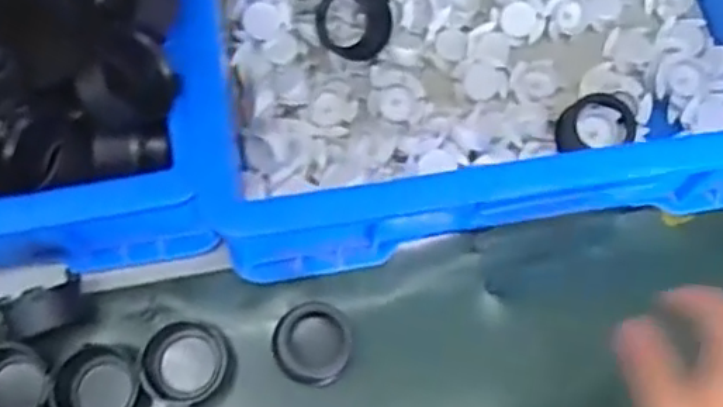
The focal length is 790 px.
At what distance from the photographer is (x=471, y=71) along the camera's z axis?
1.895ft

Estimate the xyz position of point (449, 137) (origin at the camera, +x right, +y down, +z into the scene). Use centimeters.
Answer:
(5.9, -4.4, 53.1)

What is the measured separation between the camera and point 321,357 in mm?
518

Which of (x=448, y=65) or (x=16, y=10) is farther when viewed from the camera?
(x=448, y=65)

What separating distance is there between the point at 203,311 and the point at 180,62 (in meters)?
0.173

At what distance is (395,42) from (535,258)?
0.625 ft

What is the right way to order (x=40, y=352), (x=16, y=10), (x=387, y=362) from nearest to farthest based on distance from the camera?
(x=16, y=10) < (x=40, y=352) < (x=387, y=362)

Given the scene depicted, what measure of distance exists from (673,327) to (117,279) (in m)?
0.346

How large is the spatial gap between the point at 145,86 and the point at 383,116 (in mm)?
185

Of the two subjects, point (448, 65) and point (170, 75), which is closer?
point (170, 75)

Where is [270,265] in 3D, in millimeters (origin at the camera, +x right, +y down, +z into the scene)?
(-60, 41, 527)

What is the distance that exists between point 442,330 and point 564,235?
11.0cm

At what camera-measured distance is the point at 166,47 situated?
46.0cm

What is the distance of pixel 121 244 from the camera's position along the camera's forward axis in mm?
541

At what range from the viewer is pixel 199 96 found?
18.21 inches

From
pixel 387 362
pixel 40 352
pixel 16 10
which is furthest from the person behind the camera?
pixel 387 362

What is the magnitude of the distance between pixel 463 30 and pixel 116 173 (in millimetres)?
287

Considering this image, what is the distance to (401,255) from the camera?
556 millimetres

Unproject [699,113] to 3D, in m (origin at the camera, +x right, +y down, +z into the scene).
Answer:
(0.243, -0.065, 0.567)

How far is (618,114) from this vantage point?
555mm

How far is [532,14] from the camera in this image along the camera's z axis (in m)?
0.596

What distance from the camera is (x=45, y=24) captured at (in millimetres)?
460
